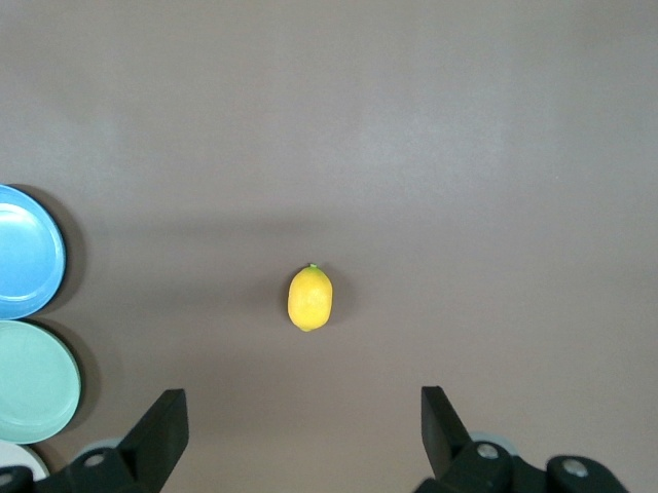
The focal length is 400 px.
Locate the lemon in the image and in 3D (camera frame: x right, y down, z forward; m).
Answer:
[309, 297], at (-0.029, 0.065, 0.528)

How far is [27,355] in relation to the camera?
0.596 m

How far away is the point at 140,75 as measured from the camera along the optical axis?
53.7cm

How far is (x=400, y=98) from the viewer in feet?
1.746

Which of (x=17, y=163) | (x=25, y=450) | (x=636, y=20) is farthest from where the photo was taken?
(x=25, y=450)

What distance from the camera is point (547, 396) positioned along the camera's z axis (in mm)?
600

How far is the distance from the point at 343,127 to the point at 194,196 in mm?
231

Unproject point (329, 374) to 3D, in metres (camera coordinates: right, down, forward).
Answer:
(-0.003, 0.192, 0.605)

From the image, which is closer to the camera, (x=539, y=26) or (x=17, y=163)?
(x=539, y=26)

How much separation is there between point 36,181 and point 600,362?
86.8 cm

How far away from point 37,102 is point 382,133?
1.575 feet

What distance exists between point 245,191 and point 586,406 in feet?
1.984

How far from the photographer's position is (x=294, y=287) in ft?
1.770

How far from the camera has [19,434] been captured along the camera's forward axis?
60.6 cm

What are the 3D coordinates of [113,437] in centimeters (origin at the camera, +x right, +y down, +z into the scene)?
(-34.9, 30.3, 63.1)

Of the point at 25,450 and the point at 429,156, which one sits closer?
the point at 429,156

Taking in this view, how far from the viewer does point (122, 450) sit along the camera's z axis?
0.370 ft

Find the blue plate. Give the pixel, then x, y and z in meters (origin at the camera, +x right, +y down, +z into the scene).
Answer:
(21, 253), at (-0.451, 0.007, 0.572)

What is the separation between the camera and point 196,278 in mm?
585
